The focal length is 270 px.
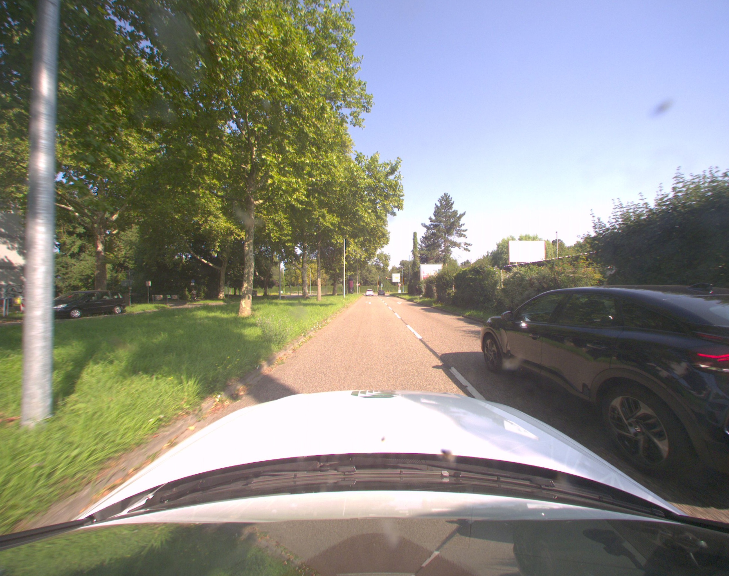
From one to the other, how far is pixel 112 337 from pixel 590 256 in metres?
12.5

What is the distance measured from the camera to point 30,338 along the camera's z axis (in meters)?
6.48

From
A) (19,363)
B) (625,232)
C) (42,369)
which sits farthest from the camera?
(625,232)

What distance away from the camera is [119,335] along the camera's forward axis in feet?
22.7

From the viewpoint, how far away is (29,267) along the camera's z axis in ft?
84.4

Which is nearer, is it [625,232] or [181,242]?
[625,232]

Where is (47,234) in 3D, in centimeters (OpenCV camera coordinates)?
(-2777, -442, 2352)

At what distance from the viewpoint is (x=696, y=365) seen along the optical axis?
5.89 feet

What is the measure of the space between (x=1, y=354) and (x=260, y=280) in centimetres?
6192

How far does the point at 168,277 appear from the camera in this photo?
41.5 meters

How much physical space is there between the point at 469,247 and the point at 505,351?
4877 cm

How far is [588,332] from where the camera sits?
10.1 feet

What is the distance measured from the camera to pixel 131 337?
21.7 feet

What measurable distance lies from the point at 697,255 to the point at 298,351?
8.22m

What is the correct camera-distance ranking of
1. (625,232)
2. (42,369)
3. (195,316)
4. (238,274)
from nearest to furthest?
(42,369), (625,232), (195,316), (238,274)

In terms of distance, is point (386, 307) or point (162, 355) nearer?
point (162, 355)

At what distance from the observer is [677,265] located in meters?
5.40

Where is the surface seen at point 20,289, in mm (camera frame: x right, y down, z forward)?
(-32086, 247, 25053)

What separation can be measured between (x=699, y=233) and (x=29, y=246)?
43.3 metres

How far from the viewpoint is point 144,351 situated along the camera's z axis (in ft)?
16.1

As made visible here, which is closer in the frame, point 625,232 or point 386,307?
point 625,232

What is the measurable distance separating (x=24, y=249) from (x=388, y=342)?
123 feet

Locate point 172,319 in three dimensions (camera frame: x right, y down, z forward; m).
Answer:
(-7.38, 1.23, 10.20)
